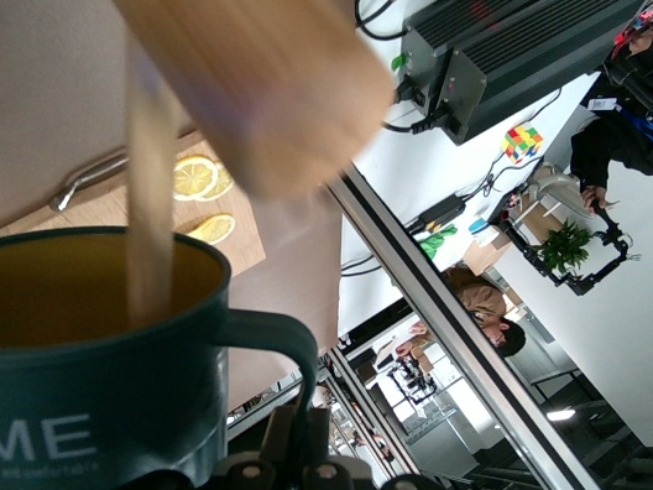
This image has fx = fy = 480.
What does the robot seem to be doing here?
It seems to be working with a mug and a wooden stick-like tool, perhaps preparing a lemon drink.
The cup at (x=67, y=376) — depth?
~9.2cm
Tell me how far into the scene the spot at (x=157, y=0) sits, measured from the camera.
~9.6cm
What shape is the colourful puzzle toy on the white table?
It is a cube.
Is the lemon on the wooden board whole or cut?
The lemon is cut into slices.
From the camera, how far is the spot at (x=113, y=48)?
~36.4cm
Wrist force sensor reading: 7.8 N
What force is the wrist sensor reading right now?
7.8 N
